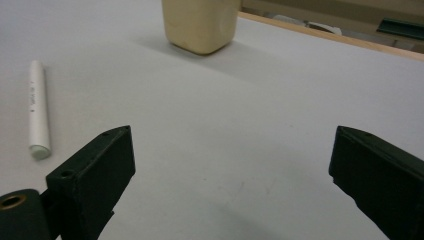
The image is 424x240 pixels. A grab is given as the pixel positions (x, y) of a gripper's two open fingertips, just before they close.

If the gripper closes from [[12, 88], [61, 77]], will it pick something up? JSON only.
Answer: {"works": true}

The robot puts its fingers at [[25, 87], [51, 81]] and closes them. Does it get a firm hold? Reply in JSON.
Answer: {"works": true}

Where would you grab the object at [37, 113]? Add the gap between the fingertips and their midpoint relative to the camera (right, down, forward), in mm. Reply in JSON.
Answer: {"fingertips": [[18, 94], [57, 85]], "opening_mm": 33, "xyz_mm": [-175, -31, 219]}

